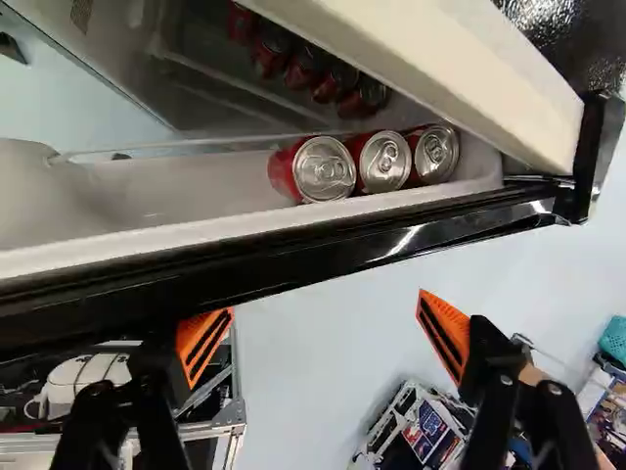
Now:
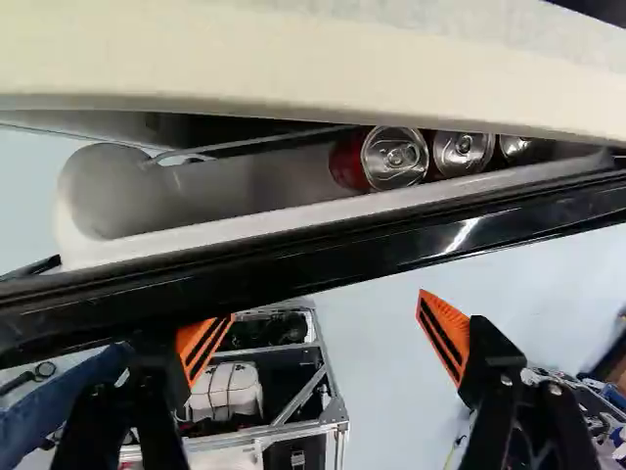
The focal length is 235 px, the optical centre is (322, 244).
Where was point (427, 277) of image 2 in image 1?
[352, 292]
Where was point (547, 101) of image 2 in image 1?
[468, 75]
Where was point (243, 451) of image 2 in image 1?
hidden
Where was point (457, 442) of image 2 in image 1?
[353, 458]
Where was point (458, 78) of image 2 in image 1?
[402, 16]
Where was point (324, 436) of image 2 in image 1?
[215, 440]
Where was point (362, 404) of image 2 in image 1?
[266, 418]
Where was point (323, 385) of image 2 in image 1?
[225, 386]
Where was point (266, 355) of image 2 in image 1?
hidden
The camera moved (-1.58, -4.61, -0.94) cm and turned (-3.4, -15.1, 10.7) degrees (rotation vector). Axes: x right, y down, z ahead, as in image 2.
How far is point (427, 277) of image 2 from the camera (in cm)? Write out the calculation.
In image 1: (352, 292)
Lens distortion: small
Corrected for the turn = (352, 292) rotated by (3.4, 15.1, -10.7) degrees = (426, 268)
Parallax in y = 268 − 277 = -9 px, too small to triangulate
Estimated depth ≈ 109.8 cm
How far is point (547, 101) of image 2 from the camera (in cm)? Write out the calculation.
In image 1: (468, 75)
Lens distortion: too large to triangulate
Estimated depth ≈ 10.3 cm
